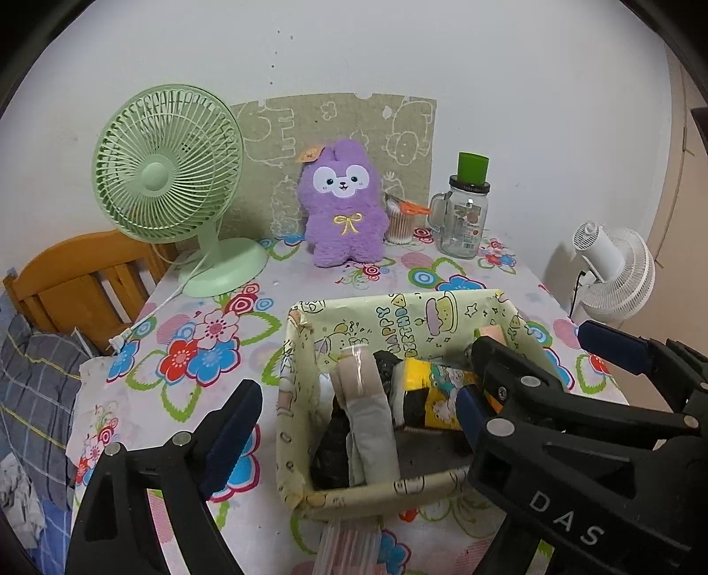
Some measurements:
The real width of the purple plush is roughly 12.4 cm.
The estimated depth of the purple plush from the camera is 39.6 cm.
